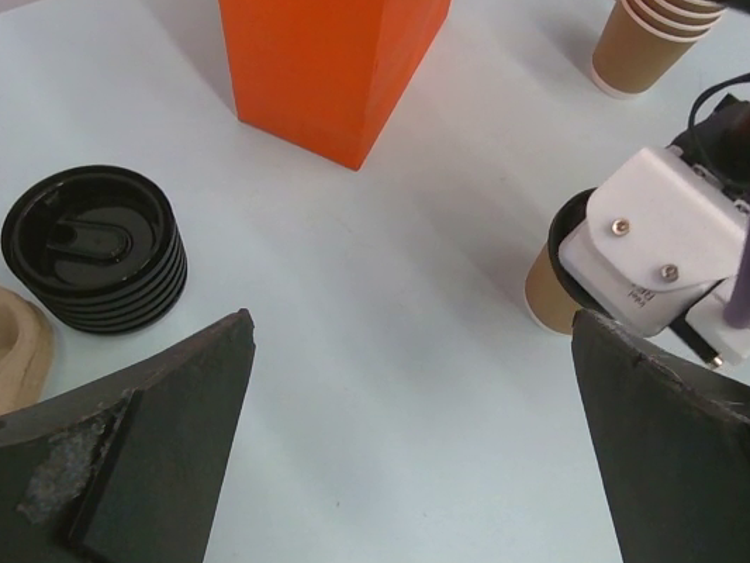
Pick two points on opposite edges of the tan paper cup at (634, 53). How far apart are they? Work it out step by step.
Actual span: about 6.9 cm
Edge pixels: (599, 38), (669, 68)
Span in the image = sqrt((669 - 599)^2 + (68 - 38)^2) = 76 px
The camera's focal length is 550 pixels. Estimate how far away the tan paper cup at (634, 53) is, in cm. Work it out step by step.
Depth = focal length * actual span / span in the image = 550 * 6.9 / 76 = 49.9 cm
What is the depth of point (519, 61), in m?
0.538
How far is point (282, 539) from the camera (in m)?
0.333
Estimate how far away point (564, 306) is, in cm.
36.5
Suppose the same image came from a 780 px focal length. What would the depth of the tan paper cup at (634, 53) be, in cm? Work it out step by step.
Depth = focal length * actual span / span in the image = 780 * 6.9 / 76 = 70.8 cm
